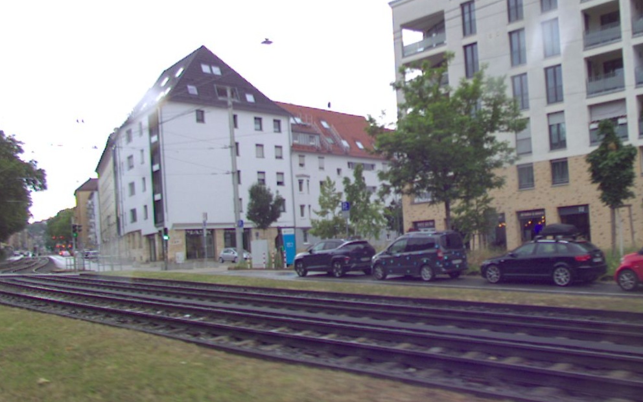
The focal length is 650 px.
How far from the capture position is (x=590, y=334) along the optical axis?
335 inches

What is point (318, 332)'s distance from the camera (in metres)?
10.2

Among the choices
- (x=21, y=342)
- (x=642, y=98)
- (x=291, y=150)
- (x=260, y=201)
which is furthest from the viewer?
(x=291, y=150)

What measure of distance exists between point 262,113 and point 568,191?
44444 millimetres

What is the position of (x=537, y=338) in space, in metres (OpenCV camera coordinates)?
(3.07, 1.90, 8.86)

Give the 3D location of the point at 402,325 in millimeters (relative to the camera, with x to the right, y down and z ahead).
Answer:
(1299, 1945, 10217)

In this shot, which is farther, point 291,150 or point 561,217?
point 291,150

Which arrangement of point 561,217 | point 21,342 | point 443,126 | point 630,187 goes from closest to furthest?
point 21,342 → point 630,187 → point 443,126 → point 561,217

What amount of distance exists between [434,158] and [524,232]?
21441mm

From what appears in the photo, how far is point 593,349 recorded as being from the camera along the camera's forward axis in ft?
24.6

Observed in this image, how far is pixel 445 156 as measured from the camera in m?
24.4

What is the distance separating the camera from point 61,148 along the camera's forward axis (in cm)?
2689

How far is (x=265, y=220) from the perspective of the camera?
2587 inches

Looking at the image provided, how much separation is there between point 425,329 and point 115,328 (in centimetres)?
483

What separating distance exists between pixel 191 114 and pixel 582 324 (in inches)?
2514

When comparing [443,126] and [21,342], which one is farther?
[443,126]

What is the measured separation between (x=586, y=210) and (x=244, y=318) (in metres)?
31.8

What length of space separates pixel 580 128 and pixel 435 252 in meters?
20.7

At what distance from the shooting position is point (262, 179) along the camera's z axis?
75.8m

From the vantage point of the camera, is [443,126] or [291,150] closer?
[443,126]

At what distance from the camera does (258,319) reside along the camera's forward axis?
38.0 ft

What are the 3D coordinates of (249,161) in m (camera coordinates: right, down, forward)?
(-7.90, -4.33, 74.68)

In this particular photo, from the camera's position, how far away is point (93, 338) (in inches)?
359
